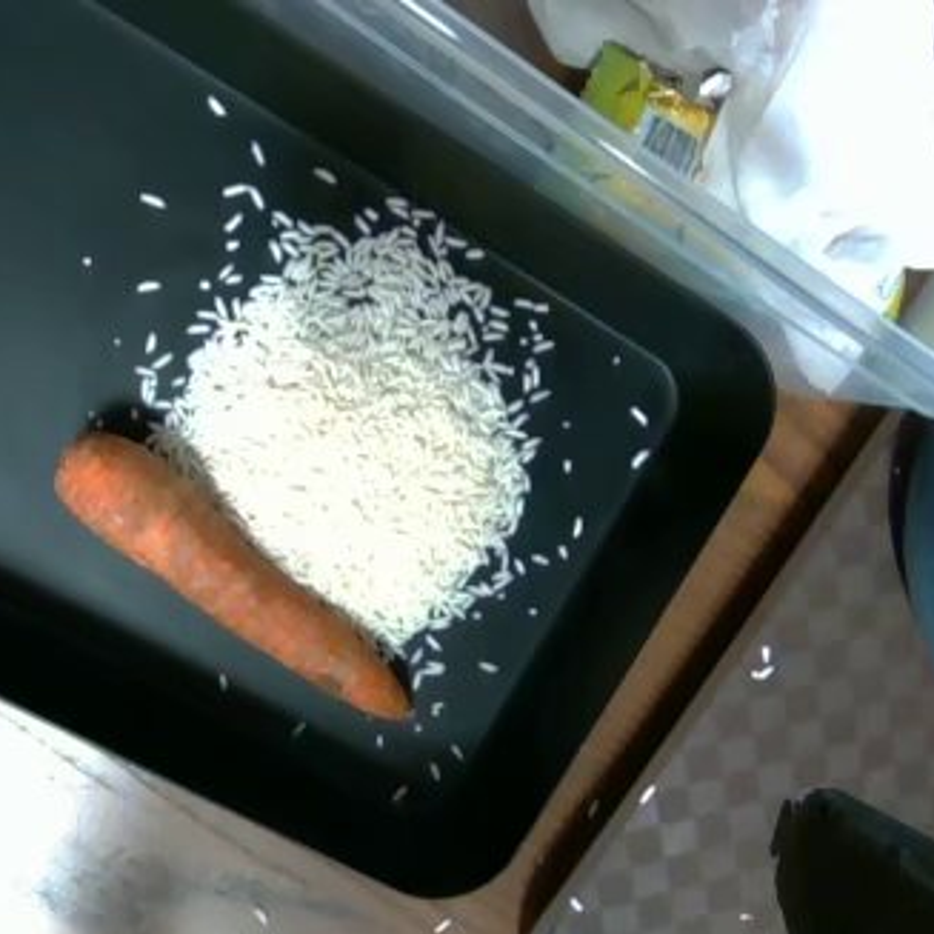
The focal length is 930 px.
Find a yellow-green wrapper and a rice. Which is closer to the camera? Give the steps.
Yellow-green wrapper: at (652, 104), depth: about 25.1 cm
Rice: at (352, 415), depth: about 28.1 cm
Comparison: 25.1 < 28.1
Answer: yellow-green wrapper
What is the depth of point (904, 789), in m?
0.33
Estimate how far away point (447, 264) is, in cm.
28.0
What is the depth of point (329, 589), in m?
0.29
